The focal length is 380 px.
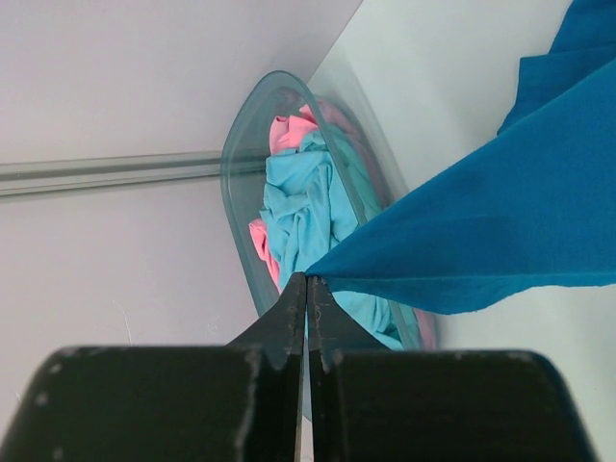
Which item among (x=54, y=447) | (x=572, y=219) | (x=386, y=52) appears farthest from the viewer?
(x=386, y=52)

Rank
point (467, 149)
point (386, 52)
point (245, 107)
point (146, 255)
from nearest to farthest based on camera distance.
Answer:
point (467, 149)
point (386, 52)
point (245, 107)
point (146, 255)

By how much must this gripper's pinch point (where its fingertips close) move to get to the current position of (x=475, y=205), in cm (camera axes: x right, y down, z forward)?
(7.3, -3.0, 1.2)

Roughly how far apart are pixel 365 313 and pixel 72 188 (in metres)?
0.356

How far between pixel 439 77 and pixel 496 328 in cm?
20.9

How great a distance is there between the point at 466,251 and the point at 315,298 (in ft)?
0.272

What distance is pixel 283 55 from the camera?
38.9cm

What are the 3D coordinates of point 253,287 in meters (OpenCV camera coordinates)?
(-0.077, 0.071, 0.500)

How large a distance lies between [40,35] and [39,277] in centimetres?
24.1

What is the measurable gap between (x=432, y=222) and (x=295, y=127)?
0.299 meters

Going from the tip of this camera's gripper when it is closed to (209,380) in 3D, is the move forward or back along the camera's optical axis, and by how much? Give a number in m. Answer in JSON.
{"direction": "back", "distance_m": 0.117}

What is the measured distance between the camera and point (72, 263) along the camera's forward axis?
1.343 feet

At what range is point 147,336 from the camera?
1.378 feet

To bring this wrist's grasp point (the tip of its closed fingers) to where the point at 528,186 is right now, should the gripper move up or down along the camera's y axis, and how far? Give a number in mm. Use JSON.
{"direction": "up", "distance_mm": 39}

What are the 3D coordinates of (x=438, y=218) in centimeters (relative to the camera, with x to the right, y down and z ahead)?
(5.4, -0.7, 15.8)

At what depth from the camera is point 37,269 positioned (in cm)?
39.0

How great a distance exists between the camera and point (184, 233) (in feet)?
1.592

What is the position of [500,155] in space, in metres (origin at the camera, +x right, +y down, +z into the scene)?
(0.083, -0.034, 0.163)

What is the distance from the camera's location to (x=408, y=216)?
0.155m

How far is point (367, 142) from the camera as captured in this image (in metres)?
0.385

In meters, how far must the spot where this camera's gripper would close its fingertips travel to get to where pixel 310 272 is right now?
0.012

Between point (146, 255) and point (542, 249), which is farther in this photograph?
point (146, 255)

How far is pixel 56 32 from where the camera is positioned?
27.1 cm

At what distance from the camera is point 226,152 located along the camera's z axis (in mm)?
488

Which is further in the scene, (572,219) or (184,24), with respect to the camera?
(184,24)

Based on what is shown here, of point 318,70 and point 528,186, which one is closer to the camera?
point 528,186

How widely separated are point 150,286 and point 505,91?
0.406m
